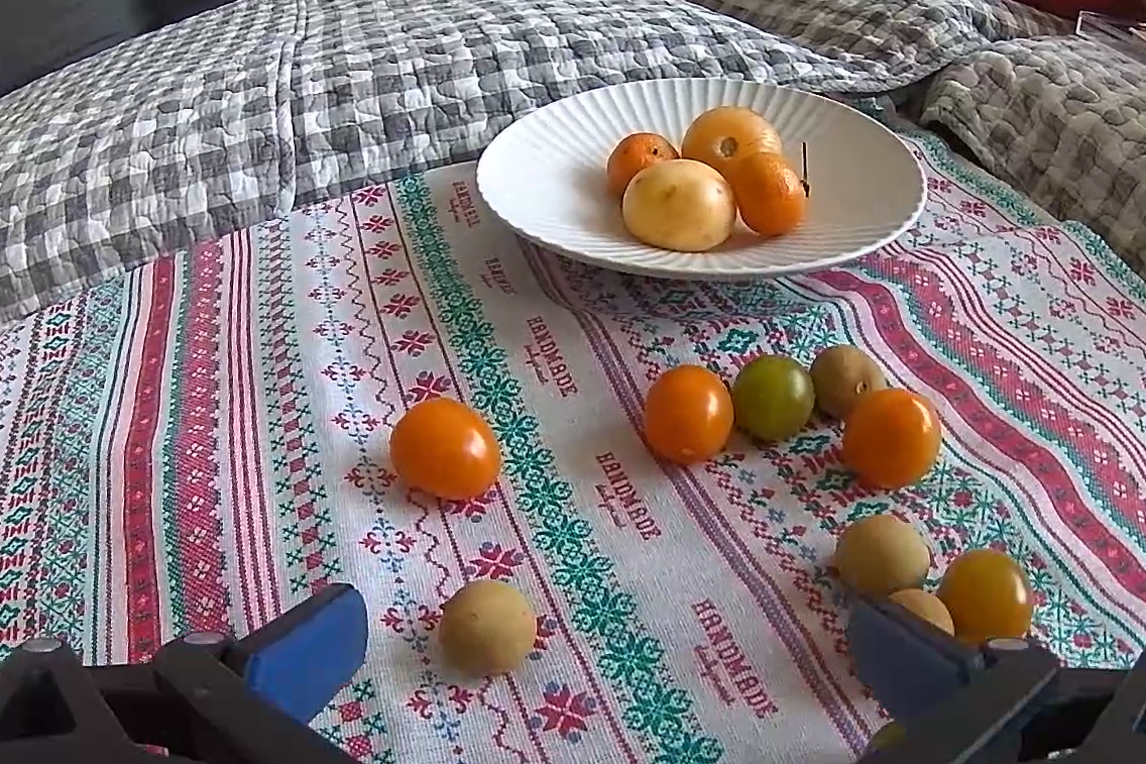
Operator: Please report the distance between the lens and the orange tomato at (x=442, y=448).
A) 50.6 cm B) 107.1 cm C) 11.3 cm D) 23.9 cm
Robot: D
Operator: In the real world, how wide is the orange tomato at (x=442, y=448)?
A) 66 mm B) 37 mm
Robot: B
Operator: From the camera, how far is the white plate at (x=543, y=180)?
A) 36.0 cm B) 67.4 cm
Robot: A
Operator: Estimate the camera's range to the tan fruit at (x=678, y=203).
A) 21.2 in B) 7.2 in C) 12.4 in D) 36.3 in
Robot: C
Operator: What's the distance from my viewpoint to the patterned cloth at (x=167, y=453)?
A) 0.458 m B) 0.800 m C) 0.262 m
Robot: C
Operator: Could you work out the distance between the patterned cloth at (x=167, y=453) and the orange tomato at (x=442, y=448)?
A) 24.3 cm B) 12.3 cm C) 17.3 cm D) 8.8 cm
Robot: B
